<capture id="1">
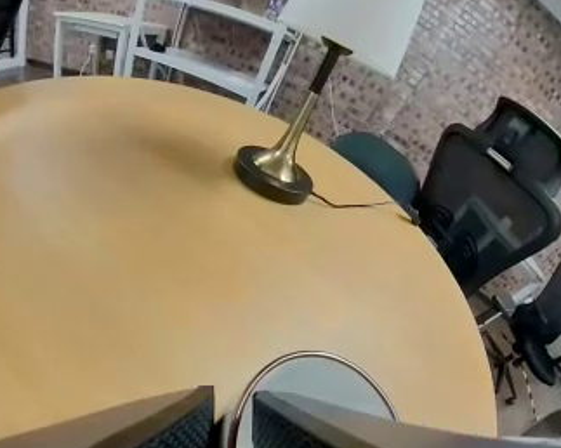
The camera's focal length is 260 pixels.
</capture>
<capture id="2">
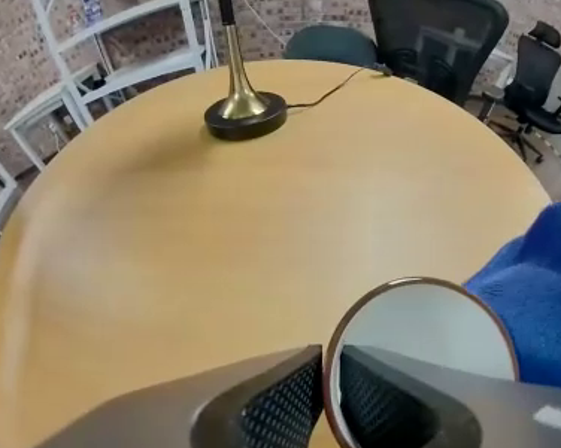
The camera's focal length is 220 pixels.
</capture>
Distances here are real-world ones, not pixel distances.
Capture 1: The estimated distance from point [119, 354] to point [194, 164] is 11 in.
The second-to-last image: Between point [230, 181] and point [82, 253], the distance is 9 in.
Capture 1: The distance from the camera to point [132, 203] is 10 in.
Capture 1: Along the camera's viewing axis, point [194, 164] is 14 in out.
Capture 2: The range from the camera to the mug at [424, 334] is 3 in.
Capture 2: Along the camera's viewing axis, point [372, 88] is 16 in out.
